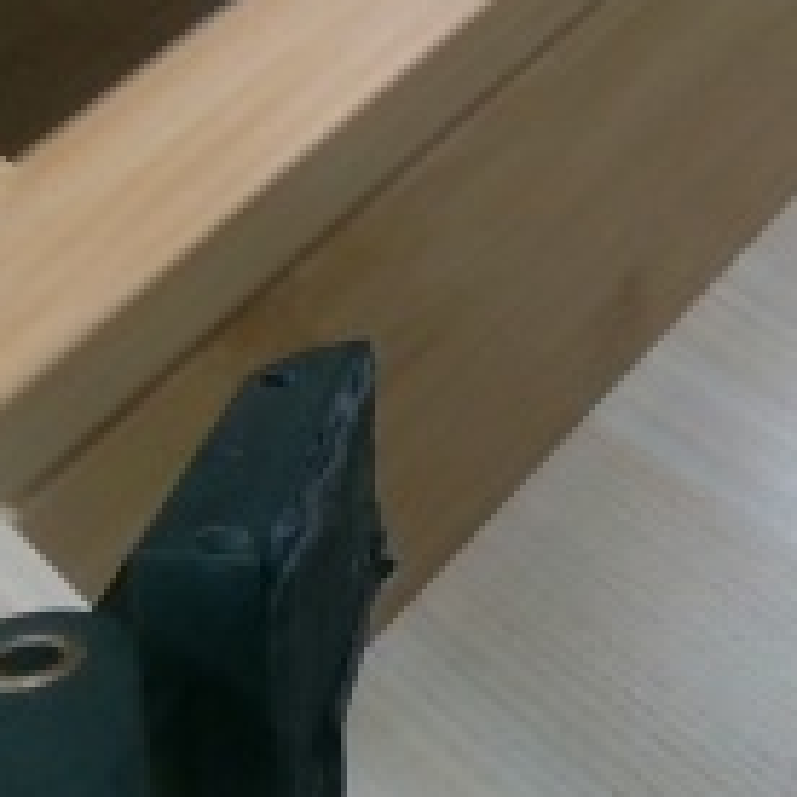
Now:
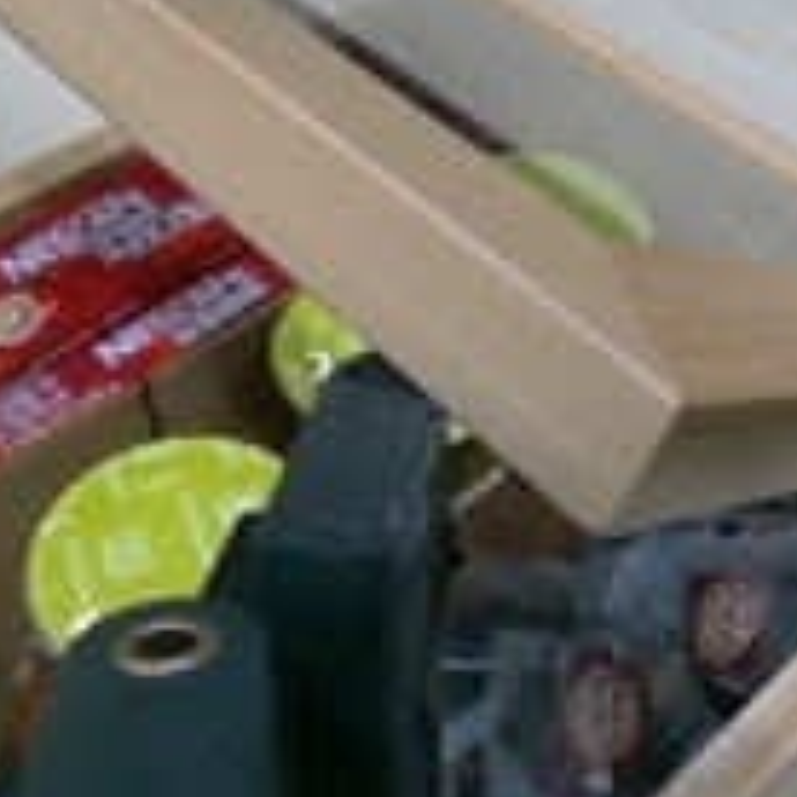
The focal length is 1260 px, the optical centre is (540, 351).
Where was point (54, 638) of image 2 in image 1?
out of view
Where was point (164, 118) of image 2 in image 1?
out of view
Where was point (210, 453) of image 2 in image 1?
out of view
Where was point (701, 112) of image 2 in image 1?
out of view
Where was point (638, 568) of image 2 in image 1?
out of view
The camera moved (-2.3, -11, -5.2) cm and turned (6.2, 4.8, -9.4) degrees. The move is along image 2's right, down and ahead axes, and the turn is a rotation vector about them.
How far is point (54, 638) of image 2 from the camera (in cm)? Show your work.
In image 1: out of view, so can't triangulate
Depth by eye ≈ 21.9 cm
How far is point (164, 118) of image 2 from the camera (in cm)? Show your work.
In image 1: out of view, so can't triangulate
Depth by eye ≈ 10.9 cm
